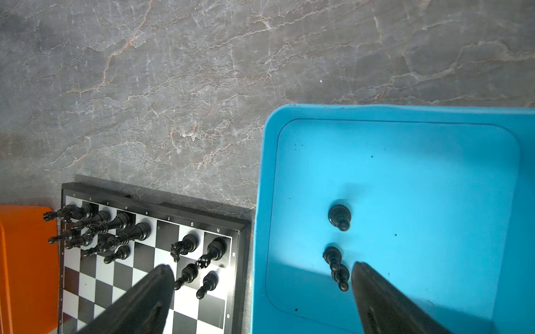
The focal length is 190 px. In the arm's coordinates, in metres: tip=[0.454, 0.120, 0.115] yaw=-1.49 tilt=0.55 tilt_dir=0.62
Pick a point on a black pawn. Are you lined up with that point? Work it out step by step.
Black pawn: pixel (210, 280)
Spot straight below the gripper: (289, 219)
Offset right in the image ≈ -0.079 m
Offset up in the image ≈ -0.061 m
Image right, in the arm's axes = (cos(yaw), sin(yaw)) = (cos(-1.49), sin(-1.49)) = (0.081, -0.997)
Image up, in the arm's axes = (-sin(yaw), cos(yaw)) = (0.997, 0.081)
Move = offset right · image right + offset up · image up = -0.079 · (0.081, -0.997) + (-0.061) · (0.997, 0.081) = (-0.067, 0.074) m
Target = tip + move = (0.454, 0.120) + (-0.067, 0.074) = (0.387, 0.194) m
Distance to move = √((-0.067)² + 0.074²) = 0.100 m
Lined up (within 0.02 m)? 0.100 ≥ 0.02, so no
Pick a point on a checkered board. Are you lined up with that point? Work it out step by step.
Checkered board: pixel (93, 282)
Spot straight below the gripper: (289, 219)
Offset right in the image ≈ -0.261 m
Offset up in the image ≈ -0.096 m
Image right, in the arm's axes = (cos(yaw), sin(yaw)) = (cos(-1.49), sin(-1.49)) = (0.081, -0.997)
Image up, in the arm's axes = (-sin(yaw), cos(yaw)) = (0.997, 0.081)
Move = offset right · image right + offset up · image up = -0.261 · (0.081, -0.997) + (-0.096) · (0.997, 0.081) = (-0.117, 0.252) m
Target = tip + move = (0.454, 0.120) + (-0.117, 0.252) = (0.337, 0.372) m
Distance to move = √((-0.117)² + 0.252²) = 0.278 m
Lined up (within 0.02 m)? 0.278 ≥ 0.02, so no
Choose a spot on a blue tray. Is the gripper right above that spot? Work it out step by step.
Blue tray: pixel (430, 172)
Spot straight below the gripper: (289, 219)
Offset right in the image ≈ 0.117 m
Offset up in the image ≈ 0.046 m
Image right, in the arm's axes = (cos(yaw), sin(yaw)) = (cos(-1.49), sin(-1.49)) = (0.081, -0.997)
Image up, in the arm's axes = (-sin(yaw), cos(yaw)) = (0.997, 0.081)
Move = offset right · image right + offset up · image up = 0.117 · (0.081, -0.997) + 0.046 · (0.997, 0.081) = (0.055, -0.113) m
Target = tip + move = (0.454, 0.120) + (0.055, -0.113) = (0.509, 0.007) m
Distance to move = √(0.055² + (-0.113)²) = 0.126 m
Lined up (within 0.02 m)? 0.126 ≥ 0.02, so no
